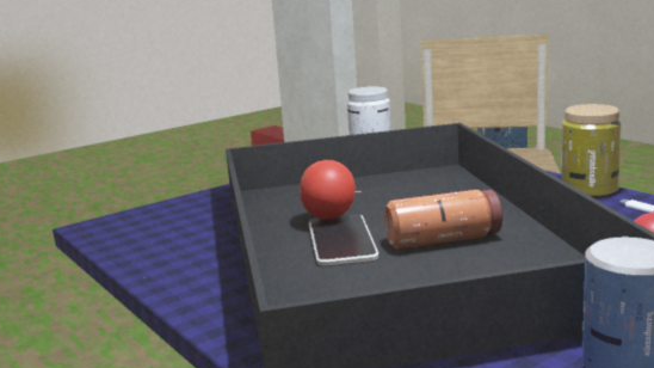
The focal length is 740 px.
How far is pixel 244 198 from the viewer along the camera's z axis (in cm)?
117.8

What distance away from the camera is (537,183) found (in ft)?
3.188

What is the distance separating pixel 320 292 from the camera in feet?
2.723

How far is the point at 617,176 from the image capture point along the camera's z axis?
1068mm

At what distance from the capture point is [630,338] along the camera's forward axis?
59.4 centimetres

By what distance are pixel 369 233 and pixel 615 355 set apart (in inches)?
16.36

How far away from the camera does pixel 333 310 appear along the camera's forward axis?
0.647 m

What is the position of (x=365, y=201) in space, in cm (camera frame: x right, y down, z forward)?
(5.9, 2.6, 112.2)

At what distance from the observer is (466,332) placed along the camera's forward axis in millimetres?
678

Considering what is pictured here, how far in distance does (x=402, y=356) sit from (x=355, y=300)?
7.5 centimetres

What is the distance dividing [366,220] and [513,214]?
20.4cm

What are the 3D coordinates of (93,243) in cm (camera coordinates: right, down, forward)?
(-32.6, 8.3, 104.4)

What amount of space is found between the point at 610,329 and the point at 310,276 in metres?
0.369

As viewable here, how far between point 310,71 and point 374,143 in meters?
1.386

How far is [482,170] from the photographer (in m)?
1.164

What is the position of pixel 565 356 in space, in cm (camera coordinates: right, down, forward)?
(21.6, 15.6, 66.9)

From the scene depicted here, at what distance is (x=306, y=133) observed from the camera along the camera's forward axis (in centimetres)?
269.4
